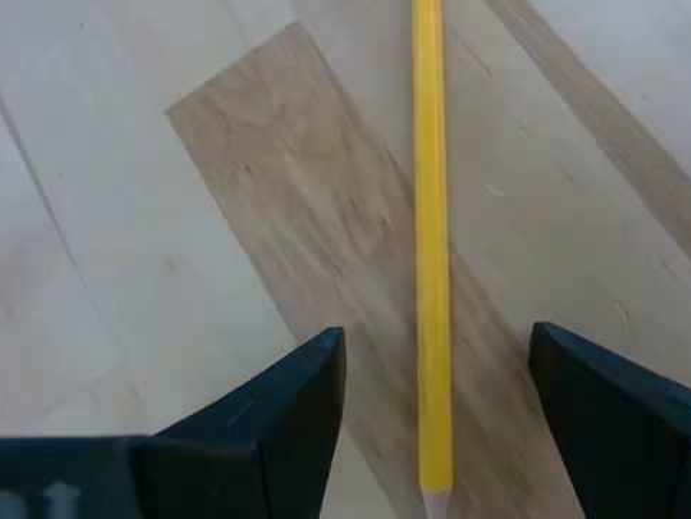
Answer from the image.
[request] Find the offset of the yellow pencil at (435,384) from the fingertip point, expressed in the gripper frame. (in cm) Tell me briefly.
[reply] It's 0.0 centimetres to the left, 0.6 centimetres down and 0.6 centimetres back.
